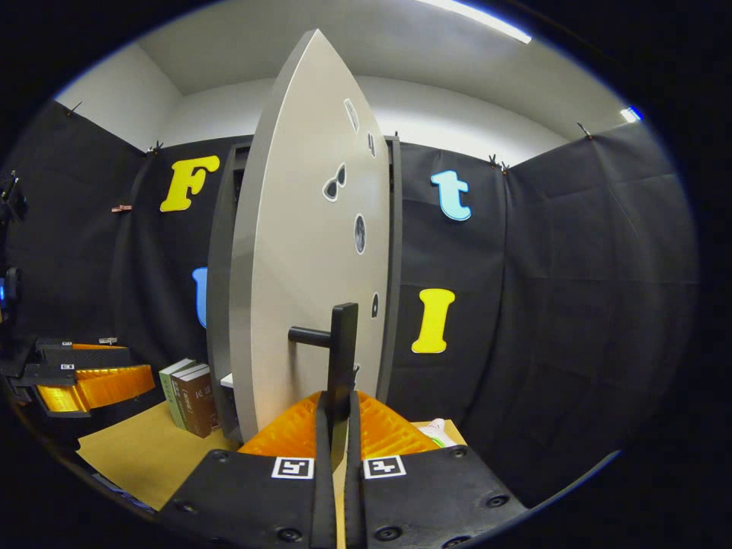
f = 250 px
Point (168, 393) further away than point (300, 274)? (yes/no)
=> yes
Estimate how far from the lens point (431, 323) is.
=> Roughly 1.013 m from the viewpoint.
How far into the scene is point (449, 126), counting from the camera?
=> About 1.109 m from the camera.
